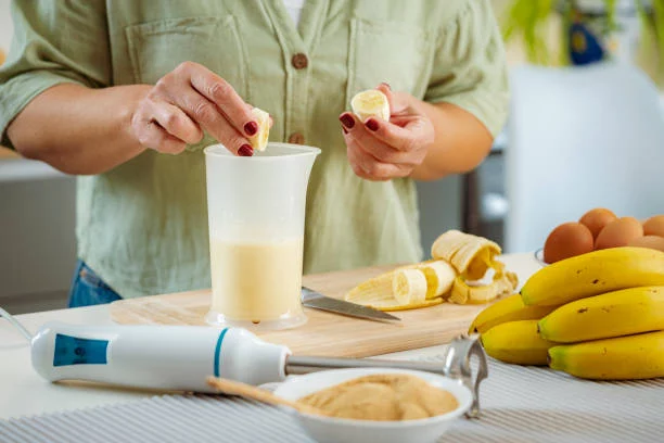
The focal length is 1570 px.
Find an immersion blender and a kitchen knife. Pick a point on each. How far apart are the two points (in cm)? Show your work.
Immersion blender: at (201, 355), depth ≈ 122.9 cm
Kitchen knife: at (342, 306), depth ≈ 145.5 cm
Offset in the image plane ≈ 11.5 cm
Depth offset = 145.5 − 122.9 = 22.6 cm
Total distance = √(offset in the image plane² + depth offset²) = √(11.5² + 22.6²) = 25.4 cm
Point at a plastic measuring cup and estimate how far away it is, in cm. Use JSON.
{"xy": [257, 235], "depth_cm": 137.4}
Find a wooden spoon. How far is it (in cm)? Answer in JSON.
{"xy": [258, 395], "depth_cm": 111.4}
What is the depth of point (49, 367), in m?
1.266
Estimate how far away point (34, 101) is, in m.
1.604
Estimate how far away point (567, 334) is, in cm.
127.2
